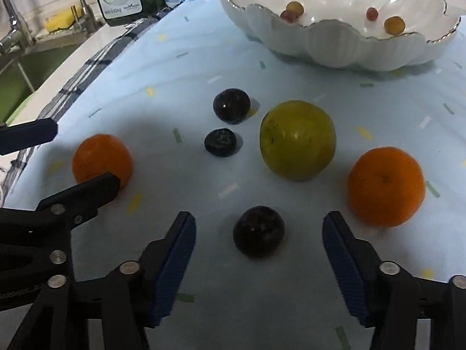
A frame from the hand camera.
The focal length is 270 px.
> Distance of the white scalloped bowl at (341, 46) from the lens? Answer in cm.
18.9 centimetres from the camera.
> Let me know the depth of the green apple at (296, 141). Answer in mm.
144 millimetres or so.
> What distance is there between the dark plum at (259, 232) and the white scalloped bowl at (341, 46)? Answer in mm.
Straight line: 149 millimetres.
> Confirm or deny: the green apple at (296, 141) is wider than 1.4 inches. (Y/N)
Y
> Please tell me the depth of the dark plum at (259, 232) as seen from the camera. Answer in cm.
Roughly 12.7 centimetres from the viewpoint.
